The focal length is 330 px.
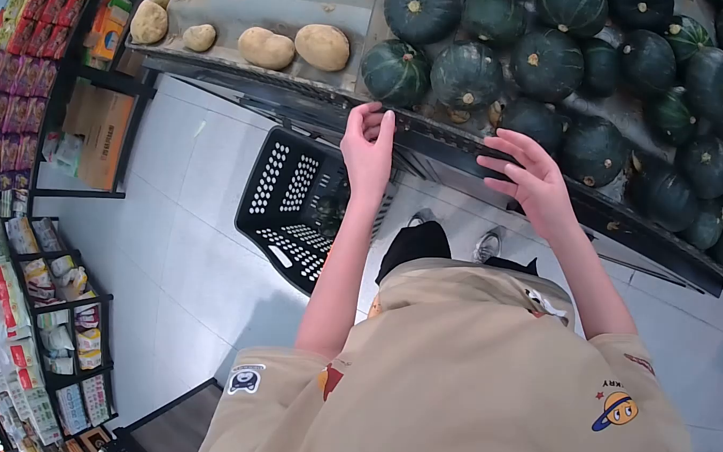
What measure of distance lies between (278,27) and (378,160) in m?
0.362

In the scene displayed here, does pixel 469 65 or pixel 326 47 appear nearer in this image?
pixel 469 65

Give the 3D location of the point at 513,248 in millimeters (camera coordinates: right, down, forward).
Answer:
(638, 101, 1282)

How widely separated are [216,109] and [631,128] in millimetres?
2009

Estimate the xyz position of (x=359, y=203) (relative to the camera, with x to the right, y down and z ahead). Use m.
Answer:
(-0.003, -0.026, 0.384)

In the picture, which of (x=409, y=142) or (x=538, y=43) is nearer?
(x=538, y=43)

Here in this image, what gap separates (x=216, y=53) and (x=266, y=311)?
1.410 metres

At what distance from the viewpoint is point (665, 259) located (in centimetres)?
39.9

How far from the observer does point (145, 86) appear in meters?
2.047

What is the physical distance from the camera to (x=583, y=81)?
0.305 m

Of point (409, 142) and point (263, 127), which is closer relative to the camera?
point (409, 142)

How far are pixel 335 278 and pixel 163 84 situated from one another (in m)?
2.499

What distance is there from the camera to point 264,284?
1.690 m

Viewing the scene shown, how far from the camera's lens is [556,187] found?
1.011 ft

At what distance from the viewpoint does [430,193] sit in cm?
140.2

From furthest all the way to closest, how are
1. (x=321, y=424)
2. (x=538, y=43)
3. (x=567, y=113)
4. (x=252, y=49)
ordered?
(x=252, y=49) → (x=567, y=113) → (x=538, y=43) → (x=321, y=424)

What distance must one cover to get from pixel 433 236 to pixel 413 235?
7.7cm

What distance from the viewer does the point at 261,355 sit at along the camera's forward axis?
1.169ft

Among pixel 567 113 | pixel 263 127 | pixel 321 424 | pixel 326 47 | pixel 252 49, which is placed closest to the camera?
pixel 321 424

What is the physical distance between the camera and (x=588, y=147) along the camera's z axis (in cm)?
32.7

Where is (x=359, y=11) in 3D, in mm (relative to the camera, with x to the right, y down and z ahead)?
(-8, -339, 439)

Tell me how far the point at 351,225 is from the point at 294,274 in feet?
1.933

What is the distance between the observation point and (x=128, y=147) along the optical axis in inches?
82.50
